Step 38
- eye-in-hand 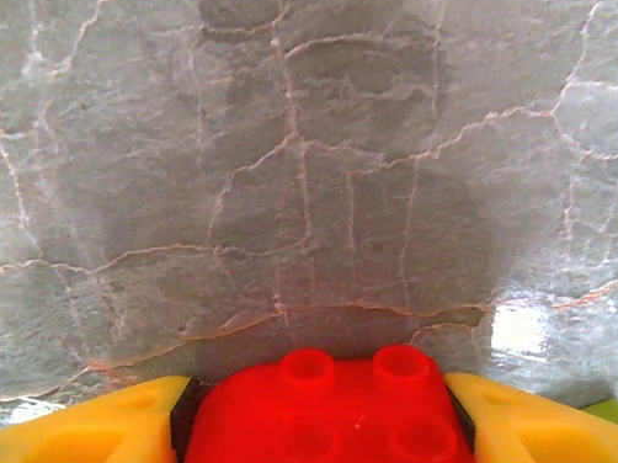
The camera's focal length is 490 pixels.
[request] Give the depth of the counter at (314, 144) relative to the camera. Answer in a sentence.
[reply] In camera coordinates, the counter at (314, 144) has a depth of 0.076m.
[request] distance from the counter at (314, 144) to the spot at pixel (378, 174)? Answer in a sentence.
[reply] The Euclidean distance from the counter at (314, 144) to the spot at pixel (378, 174) measures 0.011m.
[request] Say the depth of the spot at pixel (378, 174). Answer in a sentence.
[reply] The depth of the spot at pixel (378, 174) is 0.078m.
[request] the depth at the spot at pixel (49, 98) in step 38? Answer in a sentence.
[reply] Along the camera's viewing axis, the spot at pixel (49, 98) in step 38 is 0.072m out.
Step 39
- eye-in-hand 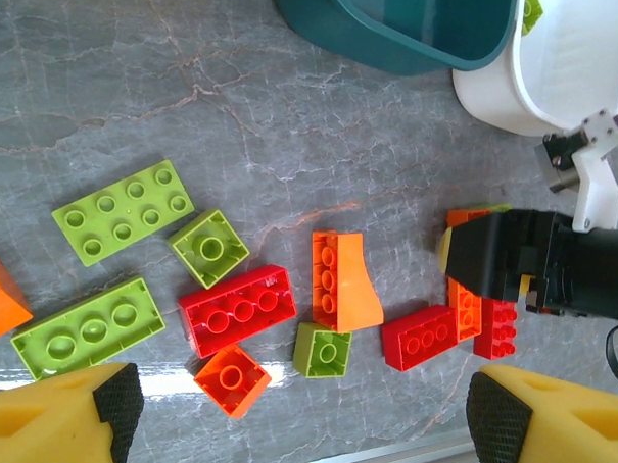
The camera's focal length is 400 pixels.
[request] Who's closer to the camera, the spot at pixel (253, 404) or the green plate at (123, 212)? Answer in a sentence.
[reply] Of the spot at pixel (253, 404) and the green plate at (123, 212), the shallower in depth is the green plate at (123, 212).
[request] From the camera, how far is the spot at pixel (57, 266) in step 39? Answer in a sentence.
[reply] The camera sees the spot at pixel (57, 266) in step 39 at a depth of 0.199m.
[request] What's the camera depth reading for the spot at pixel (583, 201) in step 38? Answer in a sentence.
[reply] The spot at pixel (583, 201) in step 38 appears at a camera distance of 0.081m.
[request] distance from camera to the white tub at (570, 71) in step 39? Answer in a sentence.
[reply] The picture puts the white tub at (570, 71) in step 39 at a depth of 0.391m.
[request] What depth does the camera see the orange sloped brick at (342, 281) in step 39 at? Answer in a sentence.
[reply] In camera coordinates, the orange sloped brick at (342, 281) in step 39 has a depth of 0.254m.
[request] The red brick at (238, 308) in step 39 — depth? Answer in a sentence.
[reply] Seen from the camera, the red brick at (238, 308) in step 39 lies at a depth of 0.236m.
